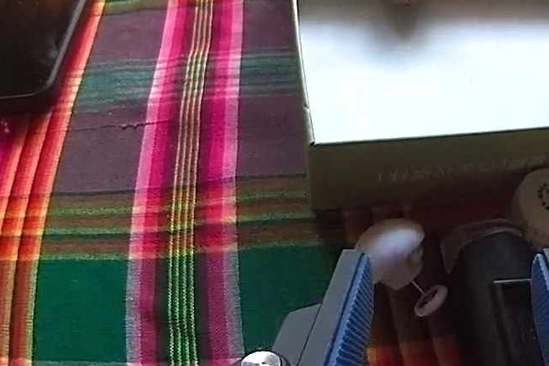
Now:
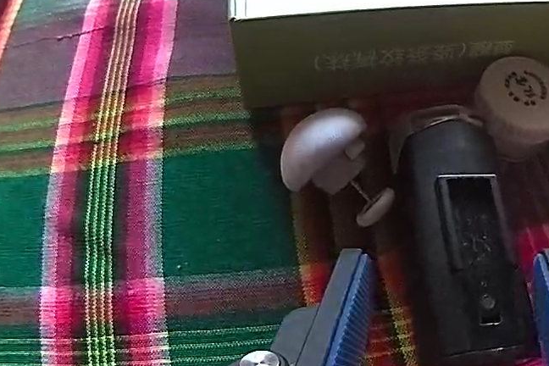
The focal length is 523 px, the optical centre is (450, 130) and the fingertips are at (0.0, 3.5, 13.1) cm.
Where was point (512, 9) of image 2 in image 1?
[544, 132]
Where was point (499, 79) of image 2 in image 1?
[533, 190]
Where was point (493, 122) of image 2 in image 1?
[529, 230]
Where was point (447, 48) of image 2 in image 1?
[490, 163]
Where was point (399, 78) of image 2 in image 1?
[446, 186]
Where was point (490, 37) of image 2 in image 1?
[526, 153]
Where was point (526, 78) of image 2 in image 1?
out of view
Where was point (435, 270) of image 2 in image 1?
[487, 357]
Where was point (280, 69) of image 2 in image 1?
[348, 183]
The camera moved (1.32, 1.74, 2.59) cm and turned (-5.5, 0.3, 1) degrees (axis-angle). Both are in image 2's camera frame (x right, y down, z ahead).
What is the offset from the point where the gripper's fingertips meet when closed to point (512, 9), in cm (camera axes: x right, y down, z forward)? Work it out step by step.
Same point in image 1: (544, 132)
Lens distortion: small
Corrected for the turn = (544, 132) rotated by (5.5, -0.3, -1) degrees = (541, 80)
Shift in y = 80 - 9 = 71 px
Pixels from centre = 80 - 130 = -50 px
Depth = (focal length · move down - pixels from centre · move ahead) / shift = (523 · 1.74 - (-50) · 2.59) / 71 = (910.02 - (-129.5)) / 71 = 1039.52 / 71 = 14.6 cm
Right of the camera = (x - centre x) · depth / focal length = (512 - 450) · 14.6 / 523 = 1.7 cm
Down from the camera = (y - centre y) · depth / focal length = (9 - 130) · 14.6 / 523 = -3.4 cm
Offset = (right, down, depth) - fingertips = (1.7, -3.4, 14.6) - (0.0, 3.5, 13.1) = (1.7, -6.9, 1.5) cm
If I closed now, would that point be between the fingertips? no
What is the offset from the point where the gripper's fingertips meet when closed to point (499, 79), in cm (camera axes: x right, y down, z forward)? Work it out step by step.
Same point in image 1: (533, 190)
Lens distortion: small
Corrected for the turn = (533, 190) rotated by (5.5, -0.3, -1) degrees = (530, 138)
Shift in y = 138 - 79 = 59 px
Pixels from centre = 138 - 130 = 8 px
Depth = (focal length · move down - pixels from centre · move ahead) / shift = (523 · 1.74 - 8 · 2.59) / 59 = (910.02 - 20.72) / 59 = 889.3 / 59 = 15.1 cm
Right of the camera = (x - centre x) · depth / focal length = (499 - 450) · 15.1 / 523 = 1.4 cm
Down from the camera = (y - centre y) · depth / focal length = (79 - 130) · 15.1 / 523 = -1.5 cm
Offset = (right, down, depth) - fingertips = (1.4, -1.5, 15.1) - (0.0, 3.5, 13.1) = (1.4, -5.0, 2.0) cm
If I closed now, would that point be between the fingertips? no
